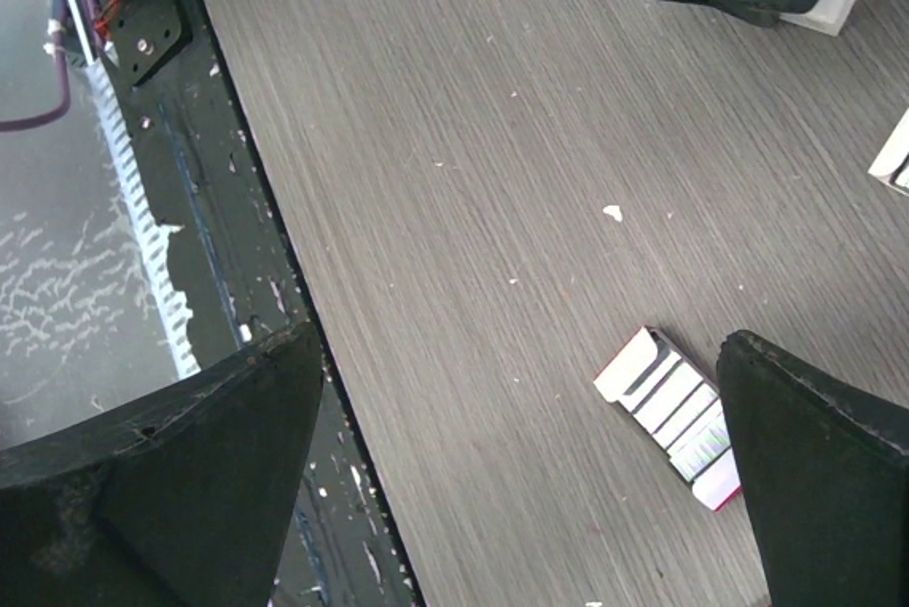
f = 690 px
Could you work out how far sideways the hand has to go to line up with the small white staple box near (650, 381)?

The left-right offset of the small white staple box near (650, 381) with respect to the end effector is 55mm to the right.

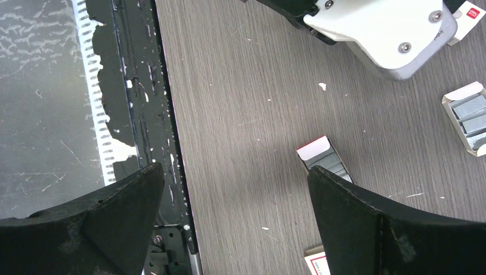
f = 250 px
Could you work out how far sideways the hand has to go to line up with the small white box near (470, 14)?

The left-right offset of the small white box near (470, 14) with respect to the end effector is 216mm to the right.

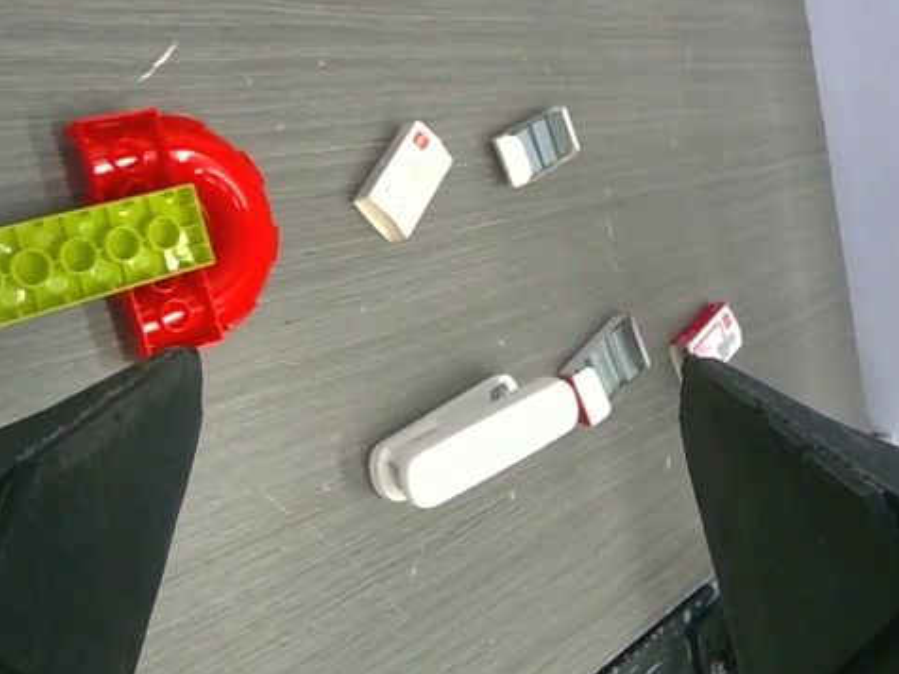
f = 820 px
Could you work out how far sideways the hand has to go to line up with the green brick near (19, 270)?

The left-right offset of the green brick near (19, 270) with respect to the end effector is 141mm to the left.

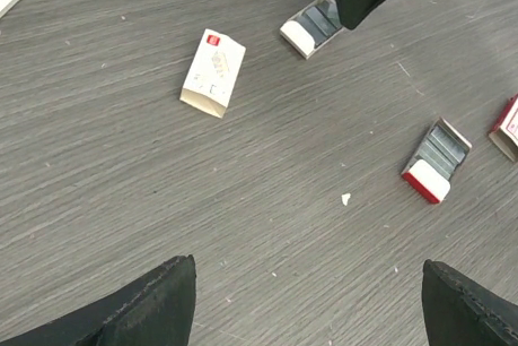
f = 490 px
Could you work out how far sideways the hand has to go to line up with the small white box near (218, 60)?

The left-right offset of the small white box near (218, 60) with respect to the end effector is 63mm to the left.

